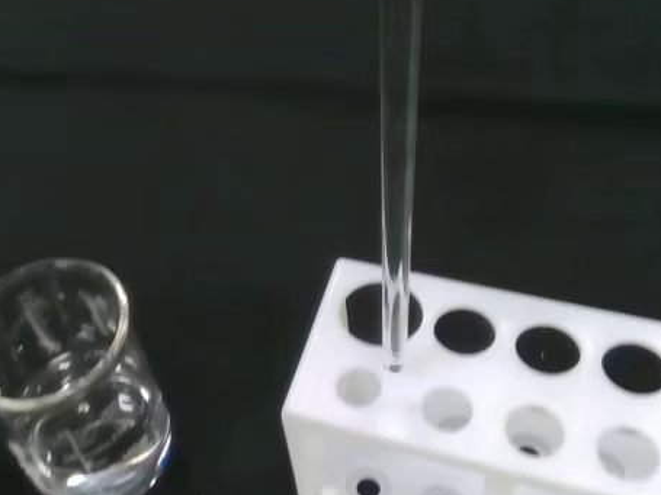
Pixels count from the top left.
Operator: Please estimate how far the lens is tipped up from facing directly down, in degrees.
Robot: Around 39 degrees
